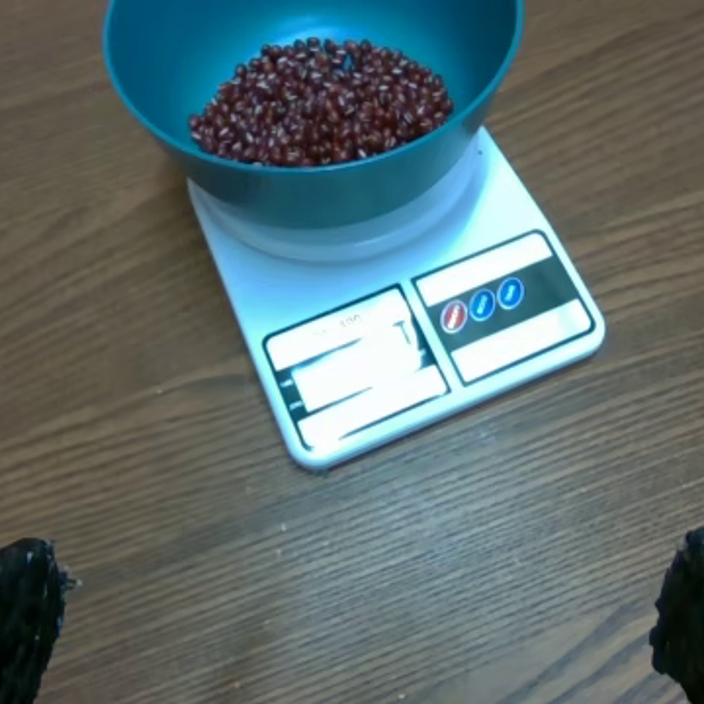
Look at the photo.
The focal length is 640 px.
In its own frame, the gripper should go toward the blue bowl at (176, 42) by 9 cm to the left and 7 cm up.
Along the tool axis, the scale at (415, 309) sits beyond the tool tip by 20 cm.
I need to move sideways to line up with the scale at (415, 309), and the move is 2 cm to the right.
